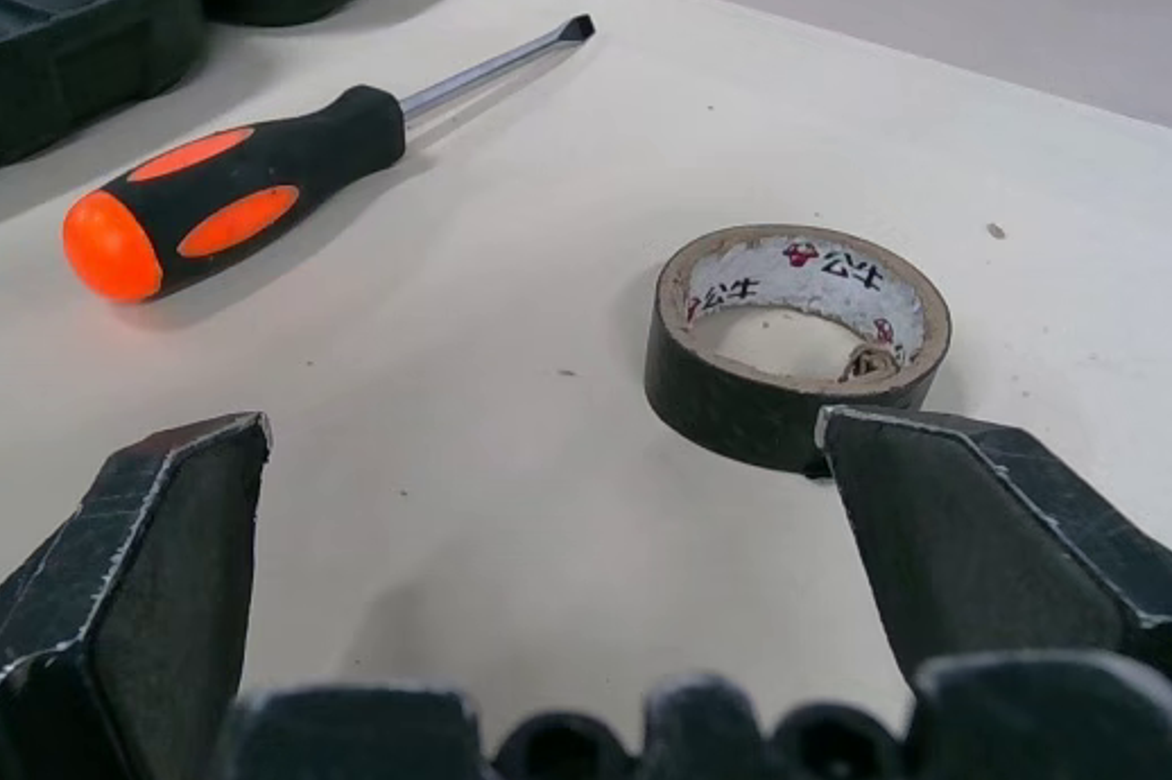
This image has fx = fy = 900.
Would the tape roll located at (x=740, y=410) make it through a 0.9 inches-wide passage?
No.
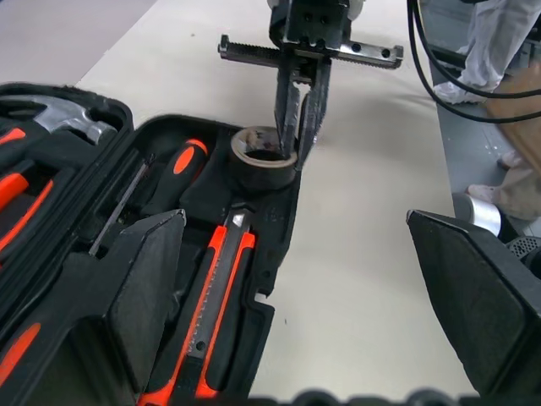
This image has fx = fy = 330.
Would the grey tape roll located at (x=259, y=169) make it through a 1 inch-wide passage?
No.
